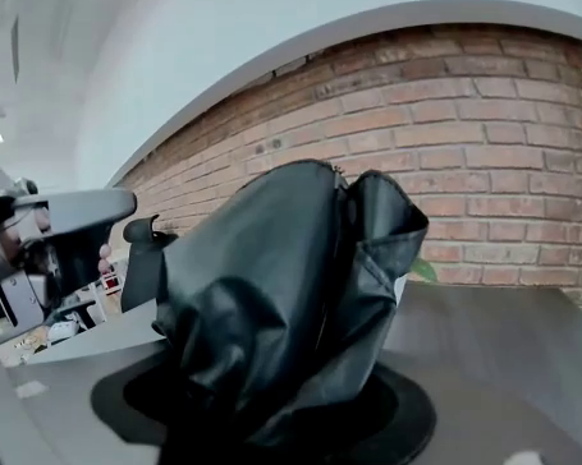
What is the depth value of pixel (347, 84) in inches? 17.8 inches
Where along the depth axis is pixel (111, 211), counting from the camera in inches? 4.6 inches
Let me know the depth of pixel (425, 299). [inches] 15.8 inches
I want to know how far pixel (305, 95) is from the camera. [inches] 20.0 inches
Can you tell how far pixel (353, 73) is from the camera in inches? 17.1 inches
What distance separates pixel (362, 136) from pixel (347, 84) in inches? 5.9 inches
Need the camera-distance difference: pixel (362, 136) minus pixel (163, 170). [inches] -17.4 inches
